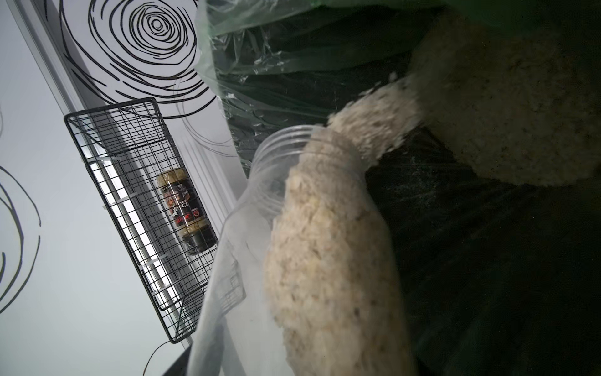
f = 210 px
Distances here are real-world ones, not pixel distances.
Calculate the distance from the spot at pixel [479, 328] to the spot at pixel [258, 19]. Tell me briefly. Straight line: 6.6 inches.
Let me know the depth of the spot at pixel [64, 95]. Tell me briefly. Somewhere near 12.6 inches.
Does the gap between the lens and the spot at pixel [511, 183] exceed 12 inches? no
How far off is the spot at pixel [328, 22] from whoever took this picture? Tell me briefly. Its depth is about 4.1 inches.
Range to the spot at pixel [115, 307]? Tell me briefly. Its depth is about 14.1 inches.
What's the depth of the spot at pixel [115, 51] in this frame? Tell me briefly. I'd estimate 14.7 inches.
Report the depth value at the spot at pixel [479, 328]. Tell me briefly. Maybe 3.7 inches.
